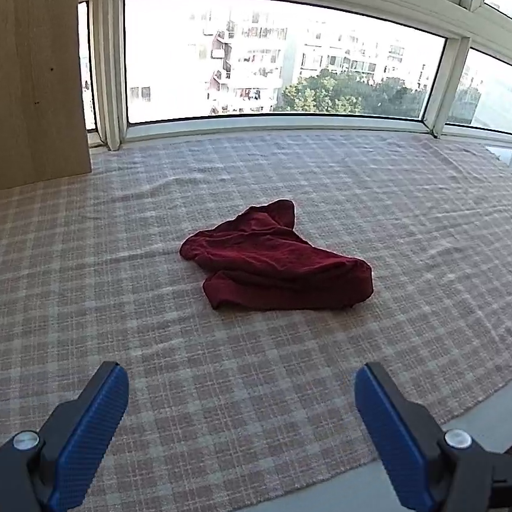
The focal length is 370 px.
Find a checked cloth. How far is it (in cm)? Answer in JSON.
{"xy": [298, 347], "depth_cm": 39.9}
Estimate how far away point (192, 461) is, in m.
0.302
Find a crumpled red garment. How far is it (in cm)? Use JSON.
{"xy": [274, 259], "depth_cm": 44.0}
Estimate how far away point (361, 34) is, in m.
0.713
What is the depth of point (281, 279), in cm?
43.2
